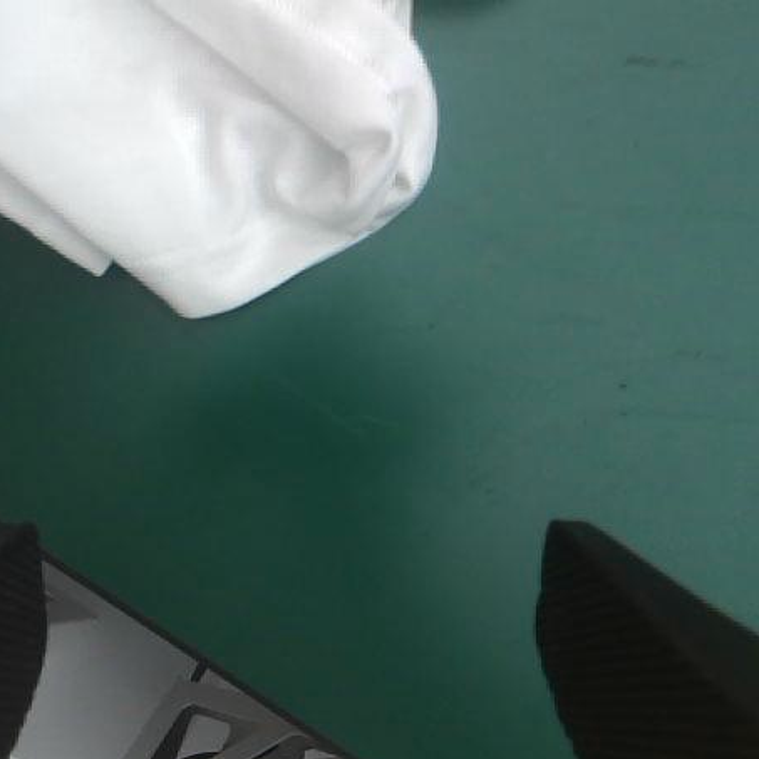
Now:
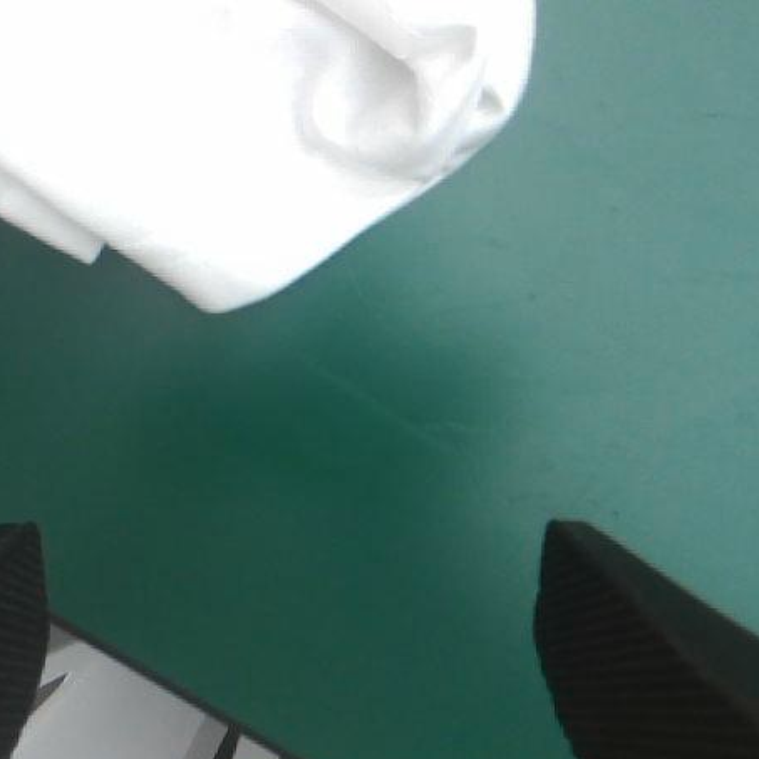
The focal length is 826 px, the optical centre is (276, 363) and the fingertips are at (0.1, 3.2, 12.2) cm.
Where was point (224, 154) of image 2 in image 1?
[206, 204]
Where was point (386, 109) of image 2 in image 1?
[326, 184]
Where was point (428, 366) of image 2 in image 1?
[352, 372]
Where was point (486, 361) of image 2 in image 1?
[397, 371]
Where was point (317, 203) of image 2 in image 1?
[274, 245]
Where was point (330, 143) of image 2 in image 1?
[287, 204]
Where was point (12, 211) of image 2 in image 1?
[47, 234]
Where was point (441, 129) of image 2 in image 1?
[366, 200]
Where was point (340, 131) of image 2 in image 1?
[294, 196]
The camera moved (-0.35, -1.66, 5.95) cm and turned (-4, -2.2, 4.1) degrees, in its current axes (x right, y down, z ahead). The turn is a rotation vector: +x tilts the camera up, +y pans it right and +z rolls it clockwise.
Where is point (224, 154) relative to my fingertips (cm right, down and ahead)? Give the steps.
Match in image 1: (206, 204)
Lens distortion: small
Corrected for the turn = (206, 204) rotated by (4, 2.2, -4.1) degrees = (224, 148)
Parallax in y = 148 - 154 = -6 px, too small to triangulate
Depth ~ 17.1 cm
Right of the camera = (x - centre x) * depth / focal length = (224 - 276) * 17.1 / 826 = -1.1 cm
Down from the camera = (y - centre y) * depth / focal length = (154 - 363) * 17.1 / 826 = -4.3 cm
Offset = (right, down, depth) - fingertips = (-1.1, -4.3, 17.1) - (0.1, 3.2, 12.2) = (-1.2, -7.5, 4.9) cm
Would closing now pinch that exact spot? no
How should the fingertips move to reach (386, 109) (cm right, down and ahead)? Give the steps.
Match in image 1: (326, 184)
Lens distortion: small
Corrected for the turn = (326, 184) rotated by (4, 2.2, -4.1) degrees = (344, 118)
Parallax in x = 344 - 386 = -42 px
Pixels from centre = 344 - 276 = 68 px
Depth = (focal length * move right - pixels from centre * move ahead) / parallax = (826 * (-0.35) - 68 * 5.95) / (-42) = (-289.1 - 404.6) / (-42) = -693.7 / (-42) = 16.5 cm
Right of the camera = (x - centre x) * depth / focal length = (386 - 276) * 16.5 / 826 = 2.2 cm
Down from the camera = (y - centre y) * depth / focal length = (109 - 363) * 16.5 / 826 = -5.1 cm
Offset = (right, down, depth) - fingertips = (2.2, -5.1, 16.5) - (0.1, 3.2, 12.2) = (2.1, -8.3, 4.3) cm
Would closing now pinch that exact spot? no
